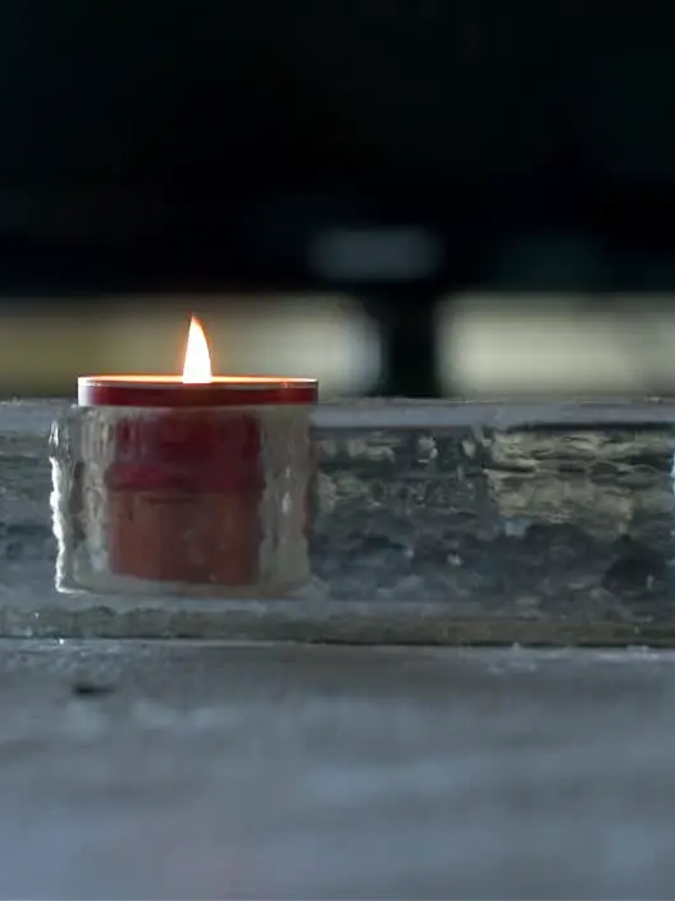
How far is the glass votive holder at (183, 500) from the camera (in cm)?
70.4
